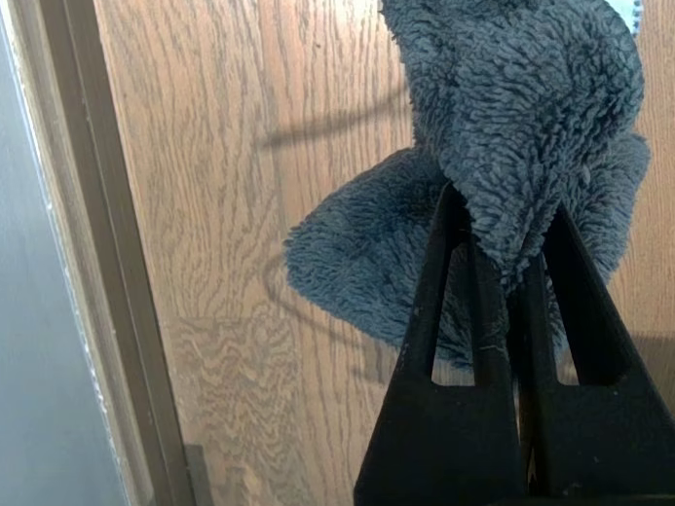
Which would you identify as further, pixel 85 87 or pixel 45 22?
pixel 85 87

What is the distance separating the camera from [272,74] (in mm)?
469

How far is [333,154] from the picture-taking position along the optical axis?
1.603 feet

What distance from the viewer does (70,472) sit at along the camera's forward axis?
0.51m

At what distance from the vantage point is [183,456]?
0.65 metres

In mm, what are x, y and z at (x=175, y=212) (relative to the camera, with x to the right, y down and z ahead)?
(-126, -33, 534)

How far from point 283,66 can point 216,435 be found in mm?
358

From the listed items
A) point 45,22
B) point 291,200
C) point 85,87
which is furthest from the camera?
point 291,200

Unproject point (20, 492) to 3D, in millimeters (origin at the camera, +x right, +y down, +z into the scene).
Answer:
(-201, 155, 458)

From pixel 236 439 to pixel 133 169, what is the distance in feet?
0.90

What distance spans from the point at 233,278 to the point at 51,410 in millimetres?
158

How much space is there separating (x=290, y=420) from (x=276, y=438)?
27mm

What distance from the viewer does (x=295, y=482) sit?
25.48 inches

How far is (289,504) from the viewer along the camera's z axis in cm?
66.1

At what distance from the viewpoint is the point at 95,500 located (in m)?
0.54

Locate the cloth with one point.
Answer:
(502, 109)

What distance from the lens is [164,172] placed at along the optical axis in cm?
51.9

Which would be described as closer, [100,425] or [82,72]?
[82,72]
